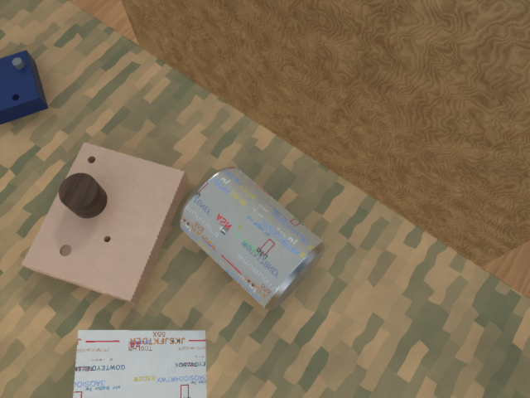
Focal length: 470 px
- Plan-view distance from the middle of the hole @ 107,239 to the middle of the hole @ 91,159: 8.3 cm
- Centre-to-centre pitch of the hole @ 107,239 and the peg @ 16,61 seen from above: 22.3 cm
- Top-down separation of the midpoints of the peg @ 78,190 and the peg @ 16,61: 18.1 cm
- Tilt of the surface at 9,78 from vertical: 90°
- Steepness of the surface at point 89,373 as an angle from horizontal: 34°
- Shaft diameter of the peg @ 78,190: 3.4 cm
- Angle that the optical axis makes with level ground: 69°
